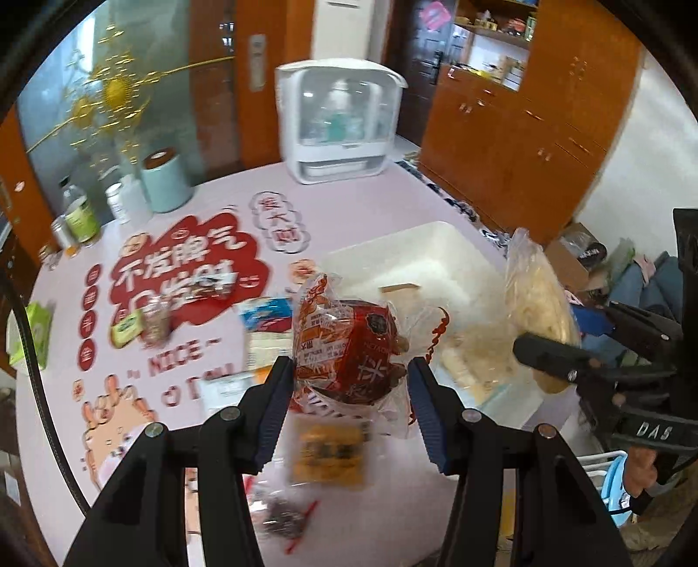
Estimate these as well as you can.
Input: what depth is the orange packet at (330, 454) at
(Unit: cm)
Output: 24.4
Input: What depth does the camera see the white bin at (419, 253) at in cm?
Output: 45.1
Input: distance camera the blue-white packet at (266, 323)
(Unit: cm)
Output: 36.3
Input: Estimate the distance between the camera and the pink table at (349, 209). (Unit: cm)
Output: 55.3
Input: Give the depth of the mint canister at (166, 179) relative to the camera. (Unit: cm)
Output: 45.0
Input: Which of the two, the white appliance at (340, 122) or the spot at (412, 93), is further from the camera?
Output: spot at (412, 93)
